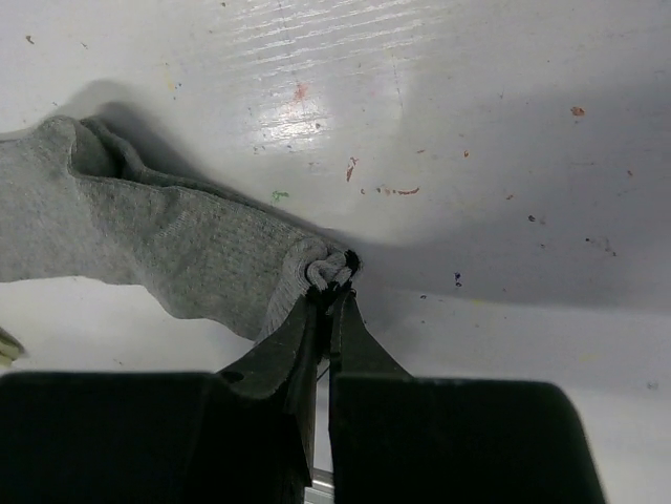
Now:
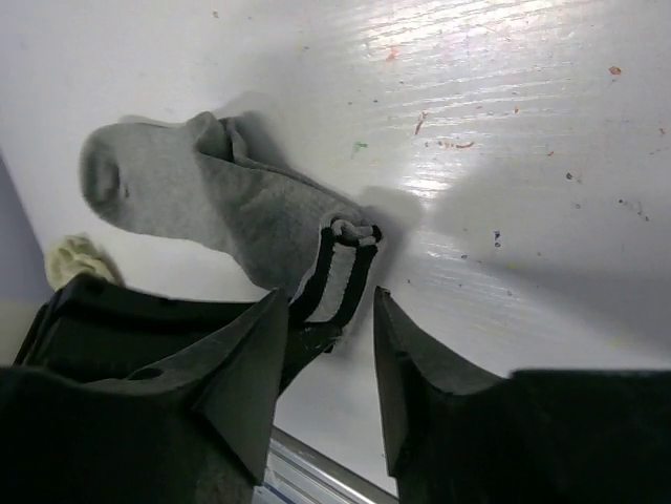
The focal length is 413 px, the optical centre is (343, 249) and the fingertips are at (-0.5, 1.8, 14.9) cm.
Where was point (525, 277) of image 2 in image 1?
[492, 311]
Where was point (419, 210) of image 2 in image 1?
[367, 256]
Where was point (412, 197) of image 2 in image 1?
[356, 244]
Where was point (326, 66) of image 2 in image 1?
[214, 107]
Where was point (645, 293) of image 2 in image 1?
[614, 317]
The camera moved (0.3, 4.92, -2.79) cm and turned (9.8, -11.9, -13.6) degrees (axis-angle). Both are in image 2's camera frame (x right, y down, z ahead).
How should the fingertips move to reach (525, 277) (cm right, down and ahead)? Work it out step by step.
Same point in image 1: (492, 311)
Lens distortion: small
Without the rotation = (492, 311) rotated by (-9.8, 11.9, 13.6) degrees = (577, 447)
Shift in y = 447 - 277 = 170 px
Pixels from centre = 447 - 249 = 198 px
Depth = (focal length * move down - pixels from centre * move ahead) / shift = (413 * 4.92 - 198 * (-2.79)) / 170 = (2031.96 - (-552.42)) / 170 = 2584.38 / 170 = 15.2 cm
Right of the camera = (x - centre x) * depth / focal length = (525 - 343) * 15.2 / 413 = 6.7 cm
Down from the camera = (y - centre y) * depth / focal length = (277 - 249) * 15.2 / 413 = 1.0 cm
From the fingertips = (right, down, depth) - fingertips = (6.7, 1.0, 15.2) - (-0.5, 1.8, 14.9) = (7.2, -0.8, 0.3) cm
Between the fingers? no
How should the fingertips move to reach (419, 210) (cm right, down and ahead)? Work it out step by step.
Same point in image 1: (367, 256)
Lens distortion: small
Without the rotation = (367, 256) rotated by (-9.8, 11.9, 13.6) degrees = (445, 345)
Shift in y = 345 - 210 = 135 px
Pixels from centre = 345 - 249 = 96 px
Depth = (focal length * move down - pixels from centre * move ahead) / shift = (413 * 4.92 - 96 * (-2.79)) / 135 = (2031.96 - (-267.84)) / 135 = 2299.8 / 135 = 17.0 cm
Right of the camera = (x - centre x) * depth / focal length = (419 - 343) * 17.0 / 413 = 3.1 cm
Down from the camera = (y - centre y) * depth / focal length = (210 - 249) * 17.0 / 413 = -1.6 cm
From the fingertips = (right, down, depth) - fingertips = (3.1, -1.6, 17.0) - (-0.5, 1.8, 14.9) = (3.6, -3.4, 2.1) cm
Between the fingers? no
